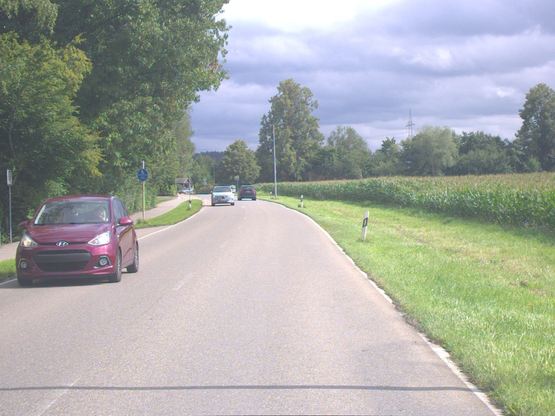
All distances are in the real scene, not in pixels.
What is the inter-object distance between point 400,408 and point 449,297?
8.09 meters

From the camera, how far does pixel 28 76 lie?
3996cm

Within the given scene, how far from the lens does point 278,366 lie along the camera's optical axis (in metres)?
10.0

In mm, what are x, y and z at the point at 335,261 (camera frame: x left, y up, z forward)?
(-1220, -1104, 24762)

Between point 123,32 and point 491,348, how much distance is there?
171ft

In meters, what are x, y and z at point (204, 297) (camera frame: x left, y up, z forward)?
(1.02, -1.25, 16.66)

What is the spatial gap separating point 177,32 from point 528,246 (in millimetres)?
30782

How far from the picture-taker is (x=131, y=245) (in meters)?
20.2

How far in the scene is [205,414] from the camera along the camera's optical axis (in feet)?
26.2

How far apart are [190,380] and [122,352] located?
170 cm

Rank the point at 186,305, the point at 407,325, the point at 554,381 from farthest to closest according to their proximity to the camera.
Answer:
the point at 186,305
the point at 407,325
the point at 554,381

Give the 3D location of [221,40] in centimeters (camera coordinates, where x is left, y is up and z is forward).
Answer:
(306, 915, 6529)

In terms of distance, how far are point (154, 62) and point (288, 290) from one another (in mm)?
40594

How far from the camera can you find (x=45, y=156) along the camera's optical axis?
160ft

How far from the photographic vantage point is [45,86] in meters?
46.8

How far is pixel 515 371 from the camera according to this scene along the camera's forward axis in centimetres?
969

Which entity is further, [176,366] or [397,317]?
[397,317]

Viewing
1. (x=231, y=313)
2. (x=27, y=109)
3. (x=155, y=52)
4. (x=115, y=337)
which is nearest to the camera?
(x=115, y=337)

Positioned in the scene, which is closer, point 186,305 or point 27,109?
point 186,305

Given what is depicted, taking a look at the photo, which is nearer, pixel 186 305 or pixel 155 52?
pixel 186 305

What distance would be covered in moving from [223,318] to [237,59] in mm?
47815

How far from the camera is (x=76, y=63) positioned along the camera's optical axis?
49.8m

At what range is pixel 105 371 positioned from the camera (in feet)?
32.7
